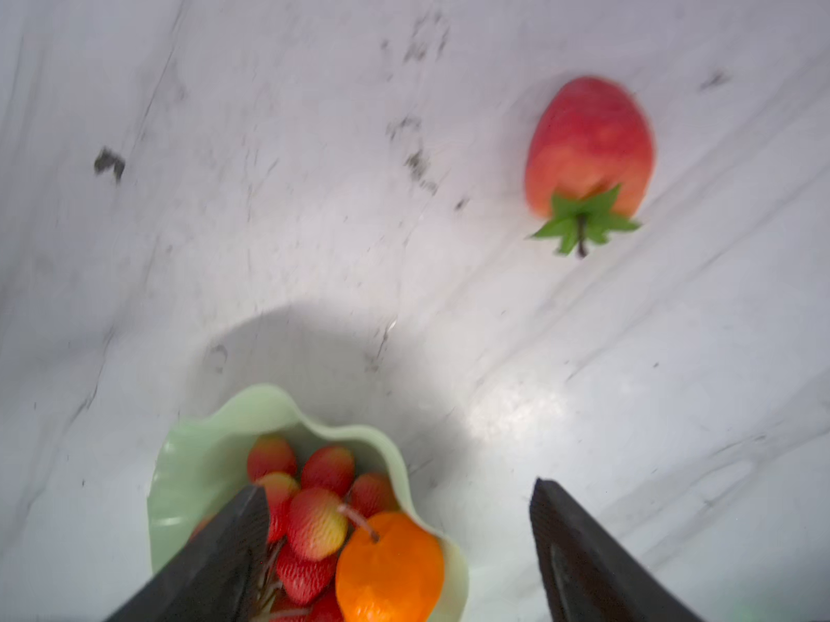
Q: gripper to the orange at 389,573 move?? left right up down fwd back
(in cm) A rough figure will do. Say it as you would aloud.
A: zero centimetres to the left, then twelve centimetres down, then four centimetres forward
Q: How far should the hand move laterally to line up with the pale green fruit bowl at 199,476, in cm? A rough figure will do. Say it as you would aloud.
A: fourteen centimetres to the left
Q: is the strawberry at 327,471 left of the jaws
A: yes
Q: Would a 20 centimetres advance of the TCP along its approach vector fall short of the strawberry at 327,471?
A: no
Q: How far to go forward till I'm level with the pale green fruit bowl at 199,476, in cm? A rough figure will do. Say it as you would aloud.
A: eleven centimetres
